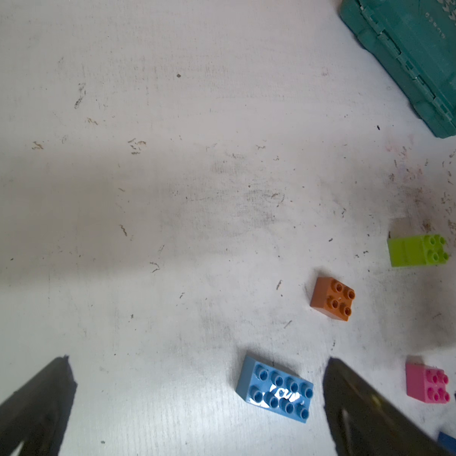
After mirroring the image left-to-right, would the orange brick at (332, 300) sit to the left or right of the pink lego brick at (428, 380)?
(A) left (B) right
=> (B)
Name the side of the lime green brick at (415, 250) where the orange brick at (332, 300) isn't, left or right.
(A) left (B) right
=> (B)
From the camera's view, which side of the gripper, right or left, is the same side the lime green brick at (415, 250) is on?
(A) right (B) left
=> (A)
